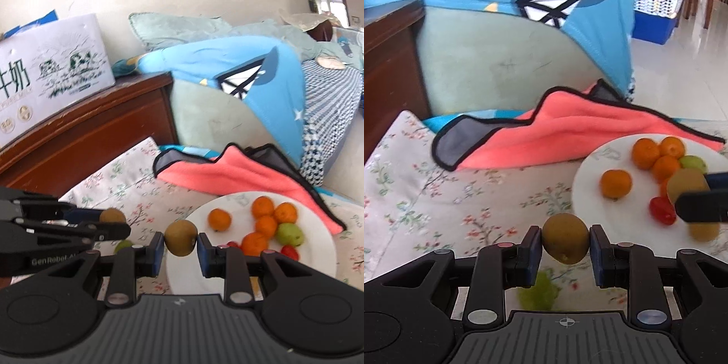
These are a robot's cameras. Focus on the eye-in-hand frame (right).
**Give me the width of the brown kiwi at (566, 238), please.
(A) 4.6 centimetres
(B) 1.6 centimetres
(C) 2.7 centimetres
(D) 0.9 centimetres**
C

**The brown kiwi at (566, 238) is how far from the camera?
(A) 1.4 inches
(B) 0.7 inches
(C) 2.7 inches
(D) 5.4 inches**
D

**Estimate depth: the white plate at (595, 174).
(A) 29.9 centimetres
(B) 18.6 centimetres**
A

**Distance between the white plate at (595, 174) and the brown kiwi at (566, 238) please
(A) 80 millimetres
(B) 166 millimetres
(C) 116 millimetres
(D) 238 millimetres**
B

